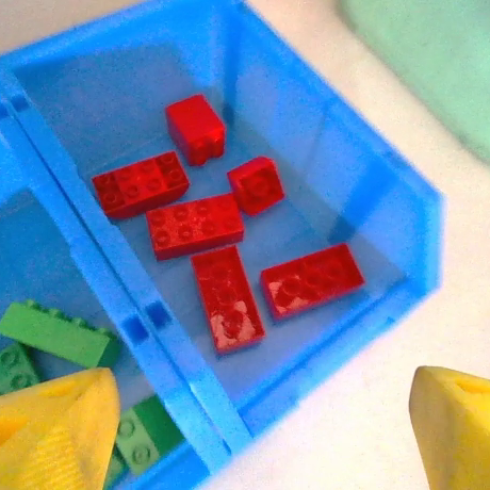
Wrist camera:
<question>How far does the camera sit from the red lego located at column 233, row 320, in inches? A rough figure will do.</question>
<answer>about 10 inches</answer>
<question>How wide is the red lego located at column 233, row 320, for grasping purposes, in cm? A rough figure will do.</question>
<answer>about 3 centimeters</answer>
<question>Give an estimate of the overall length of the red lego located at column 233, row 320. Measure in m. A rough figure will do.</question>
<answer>about 0.06 meters</answer>
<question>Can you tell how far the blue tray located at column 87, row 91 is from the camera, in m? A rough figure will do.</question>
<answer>about 0.26 meters</answer>
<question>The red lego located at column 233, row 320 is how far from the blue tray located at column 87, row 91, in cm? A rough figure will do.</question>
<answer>about 17 centimeters</answer>
